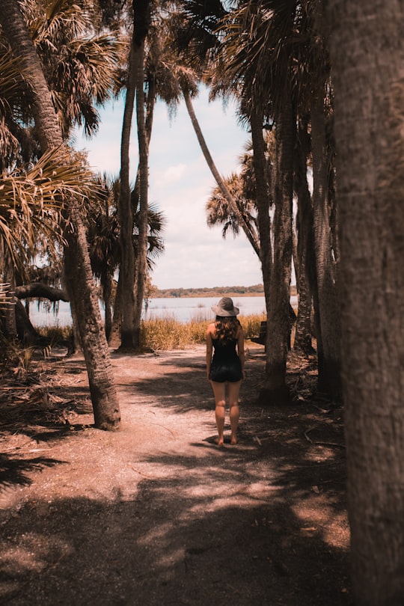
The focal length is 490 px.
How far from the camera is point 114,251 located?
21.5m

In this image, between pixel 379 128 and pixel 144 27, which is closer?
pixel 379 128

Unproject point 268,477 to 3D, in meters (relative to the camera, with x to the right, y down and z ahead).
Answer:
(0.64, 1.68, 4.75)

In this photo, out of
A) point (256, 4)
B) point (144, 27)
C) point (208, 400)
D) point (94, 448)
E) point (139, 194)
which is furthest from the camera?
point (139, 194)

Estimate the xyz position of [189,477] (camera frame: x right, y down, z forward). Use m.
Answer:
(-0.12, 1.69, 4.78)

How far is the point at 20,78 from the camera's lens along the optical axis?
5.77 meters

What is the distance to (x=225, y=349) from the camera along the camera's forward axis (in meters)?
5.68

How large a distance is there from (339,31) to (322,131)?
6975 millimetres

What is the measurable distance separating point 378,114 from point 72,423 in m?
5.76

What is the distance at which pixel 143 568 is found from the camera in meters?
3.18

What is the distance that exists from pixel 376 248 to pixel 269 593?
208cm

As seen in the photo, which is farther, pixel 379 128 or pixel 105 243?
pixel 105 243

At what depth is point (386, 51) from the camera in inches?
80.6

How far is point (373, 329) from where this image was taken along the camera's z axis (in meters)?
2.11

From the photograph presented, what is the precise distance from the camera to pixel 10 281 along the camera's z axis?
17.9ft

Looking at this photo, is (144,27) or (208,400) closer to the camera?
(208,400)

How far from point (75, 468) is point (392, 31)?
4.54 m

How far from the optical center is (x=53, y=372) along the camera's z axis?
425 inches

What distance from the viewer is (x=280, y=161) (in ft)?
26.3

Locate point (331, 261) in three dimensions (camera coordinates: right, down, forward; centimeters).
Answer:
(224, -72, 852)

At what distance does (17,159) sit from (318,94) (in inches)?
456

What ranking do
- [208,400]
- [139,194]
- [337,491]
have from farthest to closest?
[139,194] > [208,400] > [337,491]

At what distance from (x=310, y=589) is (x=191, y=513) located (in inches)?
52.5
